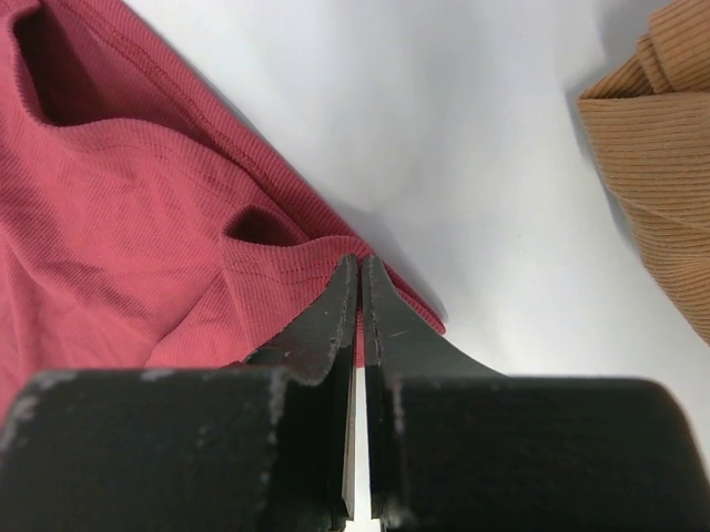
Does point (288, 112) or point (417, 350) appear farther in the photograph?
point (288, 112)

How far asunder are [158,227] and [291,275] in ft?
0.256

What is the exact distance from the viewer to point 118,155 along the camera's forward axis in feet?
0.593

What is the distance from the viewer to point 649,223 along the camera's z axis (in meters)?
0.110

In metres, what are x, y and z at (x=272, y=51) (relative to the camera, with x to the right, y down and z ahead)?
(-0.033, -0.071, 0.160)

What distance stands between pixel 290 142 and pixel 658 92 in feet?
0.382

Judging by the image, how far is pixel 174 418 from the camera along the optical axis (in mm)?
36

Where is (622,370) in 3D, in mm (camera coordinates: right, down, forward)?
(96, 45, 159)

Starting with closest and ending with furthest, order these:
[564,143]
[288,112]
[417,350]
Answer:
[417,350] → [564,143] → [288,112]

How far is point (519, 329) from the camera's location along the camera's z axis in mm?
165

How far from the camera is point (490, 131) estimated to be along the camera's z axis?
140mm

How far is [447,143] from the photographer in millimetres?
147

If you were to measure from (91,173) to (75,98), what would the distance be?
0.033 meters

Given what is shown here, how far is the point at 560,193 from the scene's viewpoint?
0.457 feet

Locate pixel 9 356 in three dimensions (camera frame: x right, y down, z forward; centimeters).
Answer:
(-23.8, 7.4, 28.8)

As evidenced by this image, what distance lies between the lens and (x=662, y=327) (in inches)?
5.74

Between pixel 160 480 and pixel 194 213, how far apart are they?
0.167m

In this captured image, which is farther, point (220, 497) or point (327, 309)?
point (327, 309)

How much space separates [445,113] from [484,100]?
0.50 inches

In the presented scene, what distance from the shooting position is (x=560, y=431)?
35mm

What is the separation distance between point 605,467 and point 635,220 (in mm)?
99

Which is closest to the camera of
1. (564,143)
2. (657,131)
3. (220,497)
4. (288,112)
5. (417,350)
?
(220,497)

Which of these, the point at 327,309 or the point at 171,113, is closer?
the point at 327,309
